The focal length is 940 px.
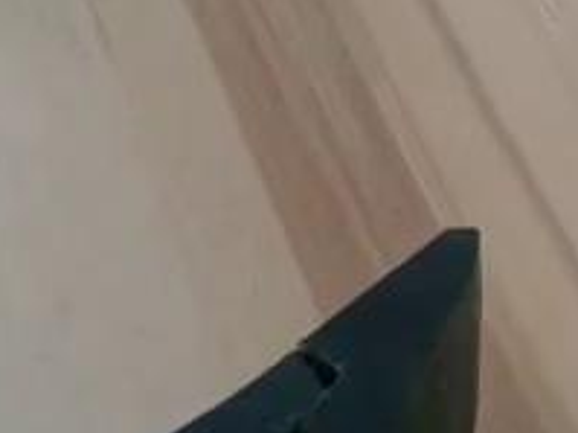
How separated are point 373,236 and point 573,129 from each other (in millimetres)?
52

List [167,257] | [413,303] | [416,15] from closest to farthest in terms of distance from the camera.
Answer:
[413,303]
[167,257]
[416,15]

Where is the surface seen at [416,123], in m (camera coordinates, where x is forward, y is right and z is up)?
(0.197, 0.026, 0.019)

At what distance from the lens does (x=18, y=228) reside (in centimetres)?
18.4

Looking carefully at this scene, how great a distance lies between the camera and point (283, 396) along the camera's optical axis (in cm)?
7.0

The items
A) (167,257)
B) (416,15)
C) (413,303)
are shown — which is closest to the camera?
(413,303)

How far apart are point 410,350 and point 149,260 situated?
0.367 ft

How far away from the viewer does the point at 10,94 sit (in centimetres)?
19.5

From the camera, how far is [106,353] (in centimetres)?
17.5

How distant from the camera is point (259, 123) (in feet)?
0.640

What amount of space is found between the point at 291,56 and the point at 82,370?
7.3 cm

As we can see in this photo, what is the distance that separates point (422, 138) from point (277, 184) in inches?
1.23

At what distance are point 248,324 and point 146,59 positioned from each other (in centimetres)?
5.9

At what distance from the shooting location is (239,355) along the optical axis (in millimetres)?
176

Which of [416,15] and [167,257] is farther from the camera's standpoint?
[416,15]

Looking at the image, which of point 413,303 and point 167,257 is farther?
point 167,257

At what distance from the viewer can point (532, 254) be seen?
0.611 ft

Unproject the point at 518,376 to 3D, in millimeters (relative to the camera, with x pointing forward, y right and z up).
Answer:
(176, 43, -30)

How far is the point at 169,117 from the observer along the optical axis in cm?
19.5

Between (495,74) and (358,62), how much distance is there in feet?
0.099

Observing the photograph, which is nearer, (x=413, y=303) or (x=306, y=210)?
(x=413, y=303)

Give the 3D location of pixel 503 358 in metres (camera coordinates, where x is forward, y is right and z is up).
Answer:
(0.177, 0.040, -0.027)

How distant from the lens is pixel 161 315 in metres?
0.178
